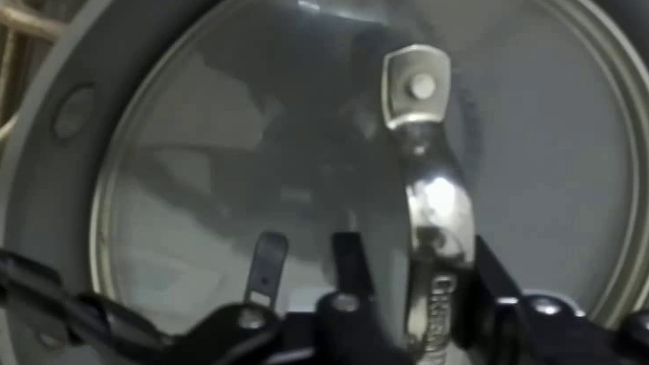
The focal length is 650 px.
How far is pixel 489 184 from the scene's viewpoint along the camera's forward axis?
20.3 cm

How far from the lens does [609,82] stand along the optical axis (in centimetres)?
18.5

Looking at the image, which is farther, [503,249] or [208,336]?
[503,249]

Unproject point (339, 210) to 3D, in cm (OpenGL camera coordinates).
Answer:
(0.4, -0.9, -20.1)

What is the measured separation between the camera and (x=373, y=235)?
203mm

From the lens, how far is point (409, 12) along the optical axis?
0.575 ft

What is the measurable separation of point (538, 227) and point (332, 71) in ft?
0.27

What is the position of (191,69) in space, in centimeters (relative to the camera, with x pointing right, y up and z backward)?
(-3.5, 3.0, -17.1)

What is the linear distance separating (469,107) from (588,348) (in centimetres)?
9.5

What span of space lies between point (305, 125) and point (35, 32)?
7.7cm

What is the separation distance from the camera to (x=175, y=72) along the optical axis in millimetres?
170

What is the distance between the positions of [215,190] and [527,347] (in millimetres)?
103

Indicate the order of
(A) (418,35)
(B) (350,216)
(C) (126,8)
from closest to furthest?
(C) (126,8)
(A) (418,35)
(B) (350,216)

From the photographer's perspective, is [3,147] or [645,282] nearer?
[3,147]

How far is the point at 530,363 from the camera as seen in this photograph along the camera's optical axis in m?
0.12

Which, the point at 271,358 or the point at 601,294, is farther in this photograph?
the point at 601,294

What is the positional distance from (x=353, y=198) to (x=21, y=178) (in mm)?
96

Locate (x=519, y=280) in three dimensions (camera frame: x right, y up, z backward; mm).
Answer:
(63, -32, -214)

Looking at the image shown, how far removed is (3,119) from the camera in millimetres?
205

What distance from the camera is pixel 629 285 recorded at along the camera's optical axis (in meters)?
0.21

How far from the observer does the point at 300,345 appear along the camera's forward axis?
0.396ft

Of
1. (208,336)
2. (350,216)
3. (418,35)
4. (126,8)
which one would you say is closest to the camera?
(208,336)

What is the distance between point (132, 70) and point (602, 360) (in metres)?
0.12
